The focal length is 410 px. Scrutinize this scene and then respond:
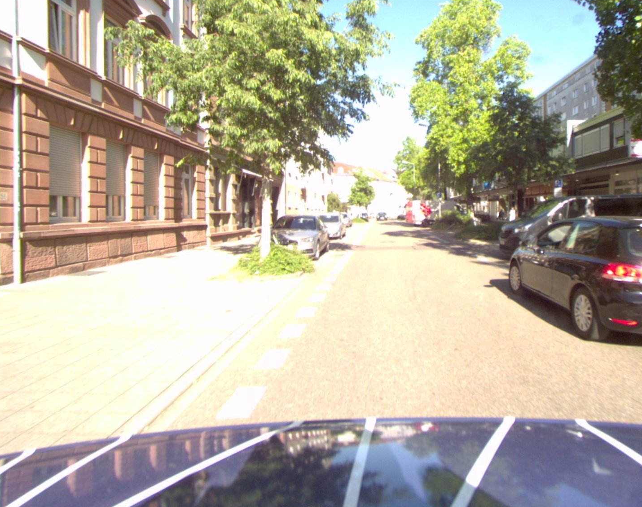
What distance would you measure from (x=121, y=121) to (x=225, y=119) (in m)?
4.55

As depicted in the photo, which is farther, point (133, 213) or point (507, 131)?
point (507, 131)

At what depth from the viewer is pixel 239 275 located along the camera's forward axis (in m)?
10.6

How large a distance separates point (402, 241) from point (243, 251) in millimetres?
8041

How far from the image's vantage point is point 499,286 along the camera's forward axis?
27.7ft

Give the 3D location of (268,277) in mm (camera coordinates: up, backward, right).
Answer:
(-522, -10049, -1143)

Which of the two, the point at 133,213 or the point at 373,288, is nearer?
the point at 373,288

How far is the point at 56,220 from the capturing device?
10498 millimetres

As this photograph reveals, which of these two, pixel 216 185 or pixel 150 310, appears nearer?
pixel 150 310

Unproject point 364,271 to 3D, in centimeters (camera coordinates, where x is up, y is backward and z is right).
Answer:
(-47, -1114, 128)

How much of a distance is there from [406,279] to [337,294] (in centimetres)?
201

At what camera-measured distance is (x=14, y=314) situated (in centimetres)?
730

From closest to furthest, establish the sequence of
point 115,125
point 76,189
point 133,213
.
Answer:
point 76,189 < point 115,125 < point 133,213

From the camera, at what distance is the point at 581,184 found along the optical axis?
26.2m

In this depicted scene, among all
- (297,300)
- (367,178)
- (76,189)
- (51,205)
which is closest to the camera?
(297,300)

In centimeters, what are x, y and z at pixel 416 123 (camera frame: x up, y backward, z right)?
(1085, -3243, 817)

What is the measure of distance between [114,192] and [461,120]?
2628cm

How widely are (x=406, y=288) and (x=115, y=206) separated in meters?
9.19

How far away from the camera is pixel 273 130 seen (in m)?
9.68

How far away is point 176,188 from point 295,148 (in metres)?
6.81

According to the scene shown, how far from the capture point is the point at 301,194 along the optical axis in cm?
3846

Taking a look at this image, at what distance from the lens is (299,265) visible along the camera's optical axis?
1052 centimetres

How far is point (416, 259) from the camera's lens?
13311mm
